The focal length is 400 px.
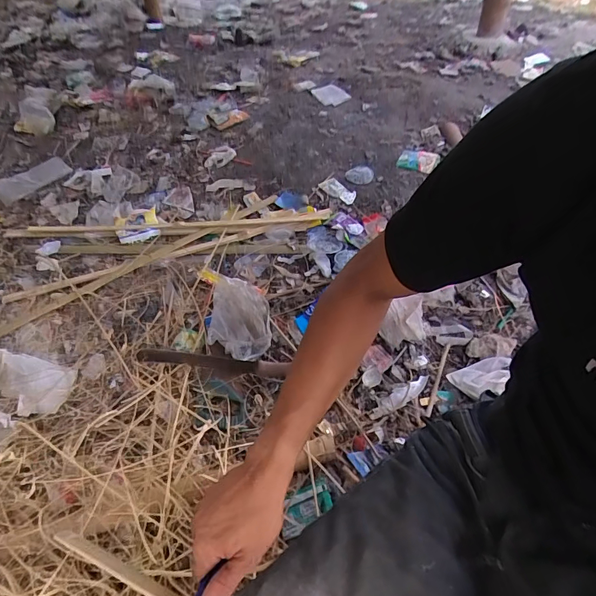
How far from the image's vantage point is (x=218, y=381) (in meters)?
0.851

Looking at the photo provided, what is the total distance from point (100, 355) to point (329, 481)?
1.863ft

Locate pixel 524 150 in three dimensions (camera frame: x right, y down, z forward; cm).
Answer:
(17.7, -11.6, 31.6)

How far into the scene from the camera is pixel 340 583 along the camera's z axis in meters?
0.388

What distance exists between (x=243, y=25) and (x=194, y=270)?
1.926 meters

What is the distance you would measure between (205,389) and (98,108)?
1.331m

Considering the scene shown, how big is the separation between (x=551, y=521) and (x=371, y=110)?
1415 millimetres

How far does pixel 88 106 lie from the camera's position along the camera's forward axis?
160.2 centimetres

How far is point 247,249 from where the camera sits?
1.107 m

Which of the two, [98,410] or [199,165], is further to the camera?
[199,165]

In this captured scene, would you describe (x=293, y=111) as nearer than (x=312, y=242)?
No

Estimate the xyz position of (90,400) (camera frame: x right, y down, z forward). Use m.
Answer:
(-0.422, 0.209, 0.823)

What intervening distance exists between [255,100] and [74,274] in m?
1.015

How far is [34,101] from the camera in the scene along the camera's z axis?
1569 mm

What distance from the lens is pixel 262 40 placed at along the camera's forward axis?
7.059 ft

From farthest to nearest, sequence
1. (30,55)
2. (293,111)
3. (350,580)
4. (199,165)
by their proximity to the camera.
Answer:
(30,55), (293,111), (199,165), (350,580)

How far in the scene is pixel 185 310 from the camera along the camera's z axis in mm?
978

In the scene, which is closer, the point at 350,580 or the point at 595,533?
the point at 595,533

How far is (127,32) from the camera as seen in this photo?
1.961 meters

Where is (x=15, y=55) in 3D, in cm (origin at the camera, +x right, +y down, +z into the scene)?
(-135.2, -115.8, 193.5)

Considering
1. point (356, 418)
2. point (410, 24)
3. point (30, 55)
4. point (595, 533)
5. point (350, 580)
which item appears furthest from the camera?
point (410, 24)

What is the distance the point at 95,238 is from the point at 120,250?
9.7 centimetres

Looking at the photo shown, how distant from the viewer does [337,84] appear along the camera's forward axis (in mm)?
1639
